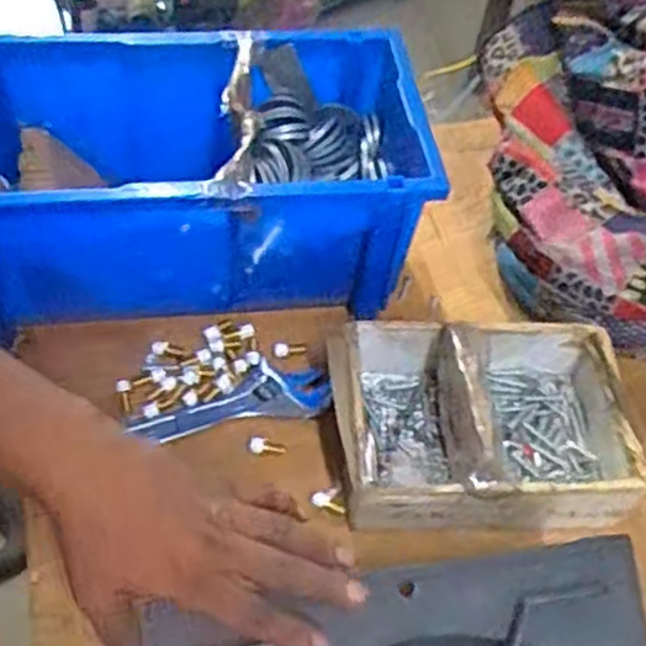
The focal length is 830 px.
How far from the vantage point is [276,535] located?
468 millimetres

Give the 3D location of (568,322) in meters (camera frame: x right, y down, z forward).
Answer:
(0.205, -0.001, 0.696)

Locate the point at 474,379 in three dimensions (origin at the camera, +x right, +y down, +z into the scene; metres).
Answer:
(0.114, 0.042, 0.632)

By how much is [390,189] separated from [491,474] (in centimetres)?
22.2

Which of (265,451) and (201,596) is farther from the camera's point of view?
(265,451)

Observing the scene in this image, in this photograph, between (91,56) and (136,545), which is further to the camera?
(91,56)

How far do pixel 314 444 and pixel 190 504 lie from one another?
253 mm

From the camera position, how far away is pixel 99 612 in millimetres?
452

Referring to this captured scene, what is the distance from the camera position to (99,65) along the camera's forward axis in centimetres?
70.3

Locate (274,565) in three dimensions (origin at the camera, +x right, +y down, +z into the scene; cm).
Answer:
(-2.6, 13.1, 45.4)

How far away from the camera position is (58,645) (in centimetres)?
57.9

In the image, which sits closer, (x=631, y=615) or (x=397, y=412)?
(x=631, y=615)

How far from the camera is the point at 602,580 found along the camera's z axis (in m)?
0.504

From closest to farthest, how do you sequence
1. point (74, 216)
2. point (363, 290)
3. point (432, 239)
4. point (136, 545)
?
point (136, 545), point (74, 216), point (363, 290), point (432, 239)

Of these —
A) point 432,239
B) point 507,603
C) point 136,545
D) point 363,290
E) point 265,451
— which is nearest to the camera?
point 136,545

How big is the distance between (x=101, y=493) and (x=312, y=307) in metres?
0.361

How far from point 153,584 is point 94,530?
0.042 m

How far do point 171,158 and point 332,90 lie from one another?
16.6 cm

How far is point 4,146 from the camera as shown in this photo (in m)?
0.754

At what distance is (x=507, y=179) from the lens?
29.88 inches

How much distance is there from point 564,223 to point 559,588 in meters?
0.341

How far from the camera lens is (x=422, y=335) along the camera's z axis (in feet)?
2.255

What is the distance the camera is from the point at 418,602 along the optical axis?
19.06 inches
